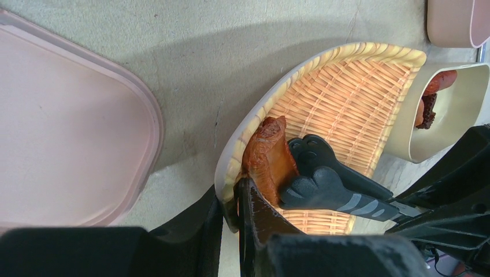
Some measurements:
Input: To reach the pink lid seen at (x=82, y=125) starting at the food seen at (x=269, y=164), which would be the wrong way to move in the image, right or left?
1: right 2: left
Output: 1
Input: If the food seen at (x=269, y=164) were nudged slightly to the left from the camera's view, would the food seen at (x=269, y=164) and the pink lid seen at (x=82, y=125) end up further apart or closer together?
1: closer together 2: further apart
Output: 1
